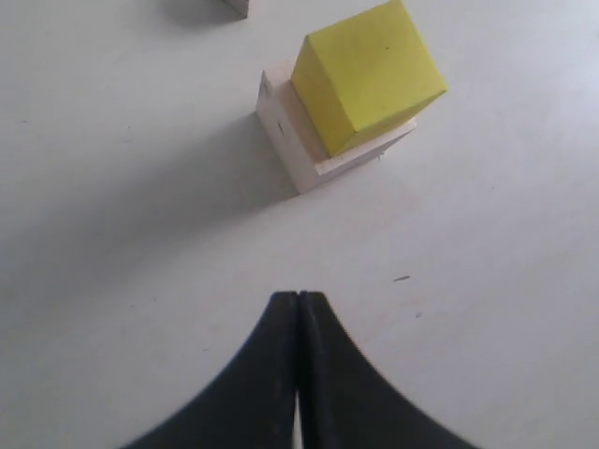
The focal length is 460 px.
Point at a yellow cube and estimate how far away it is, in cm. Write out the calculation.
Pixel: (365, 75)
Endpoints: (304, 105), (424, 44)
Apparent size = sqrt((424 - 304)**2 + (105 - 44)**2) = 135 px
Real size ~ 8.0 cm
Distance = focal length * real size / apparent size = 460 * 8.0 / 135 = 27.3 cm
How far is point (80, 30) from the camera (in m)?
0.369
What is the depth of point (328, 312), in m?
0.104
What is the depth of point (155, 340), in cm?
34.1
